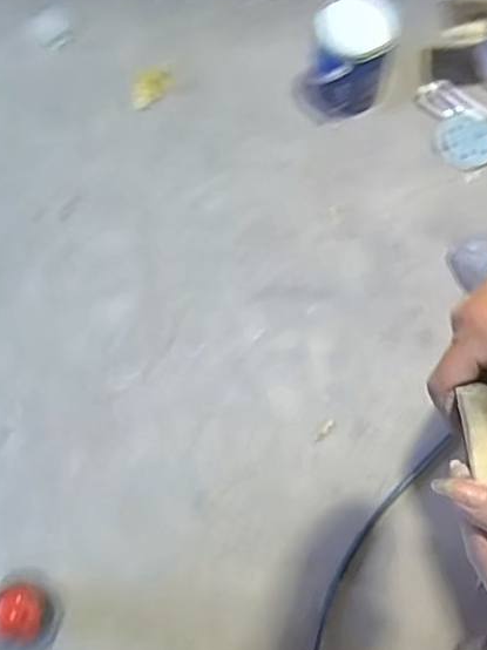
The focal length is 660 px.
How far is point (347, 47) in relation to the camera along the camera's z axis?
4.533ft

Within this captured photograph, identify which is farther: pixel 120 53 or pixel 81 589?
pixel 120 53

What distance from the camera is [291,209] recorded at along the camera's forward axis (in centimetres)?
130.5

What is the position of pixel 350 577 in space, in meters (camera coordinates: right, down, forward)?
(0.171, 0.403, 1.023)

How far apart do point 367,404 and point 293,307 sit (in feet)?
0.74

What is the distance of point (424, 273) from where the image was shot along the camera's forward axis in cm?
123.5

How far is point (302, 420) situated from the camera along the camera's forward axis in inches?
44.42

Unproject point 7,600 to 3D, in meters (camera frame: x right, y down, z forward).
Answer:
(-0.333, 0.387, 0.902)

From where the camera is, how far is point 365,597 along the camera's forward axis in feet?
3.32

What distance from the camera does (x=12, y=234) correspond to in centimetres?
128.2

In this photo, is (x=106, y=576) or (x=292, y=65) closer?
(x=106, y=576)

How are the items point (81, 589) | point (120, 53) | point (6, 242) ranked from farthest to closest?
point (120, 53), point (6, 242), point (81, 589)

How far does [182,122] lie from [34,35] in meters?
0.36

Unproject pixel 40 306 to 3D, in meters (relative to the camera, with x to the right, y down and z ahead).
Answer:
(-0.364, -0.031, 1.204)

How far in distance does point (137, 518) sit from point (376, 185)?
0.77m

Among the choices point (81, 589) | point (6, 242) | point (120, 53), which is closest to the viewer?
point (81, 589)

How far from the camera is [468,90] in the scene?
54.58 inches

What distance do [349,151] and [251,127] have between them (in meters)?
0.20

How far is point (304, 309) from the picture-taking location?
1222mm

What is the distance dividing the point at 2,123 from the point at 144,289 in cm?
48.1

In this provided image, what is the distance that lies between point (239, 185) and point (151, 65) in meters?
0.33

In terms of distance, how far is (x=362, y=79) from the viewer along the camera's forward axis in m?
1.31
